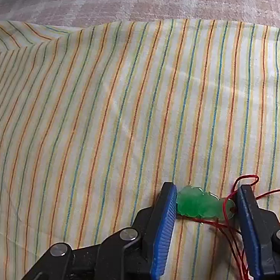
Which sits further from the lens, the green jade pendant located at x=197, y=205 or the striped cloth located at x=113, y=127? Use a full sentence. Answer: Of the striped cloth located at x=113, y=127 and the green jade pendant located at x=197, y=205, the more distant from the viewpoint is the striped cloth.
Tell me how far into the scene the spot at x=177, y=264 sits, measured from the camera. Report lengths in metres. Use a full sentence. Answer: The range from the camera to the spot at x=177, y=264 is 0.109 m.
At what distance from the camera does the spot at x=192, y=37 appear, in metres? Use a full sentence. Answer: The spot at x=192, y=37 is at a depth of 0.144 m.
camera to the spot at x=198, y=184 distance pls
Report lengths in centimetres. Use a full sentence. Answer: The spot at x=198, y=184 has a depth from the camera of 11.9 cm.
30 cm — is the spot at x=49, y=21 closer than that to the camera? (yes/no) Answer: yes
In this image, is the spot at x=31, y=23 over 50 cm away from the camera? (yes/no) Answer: no
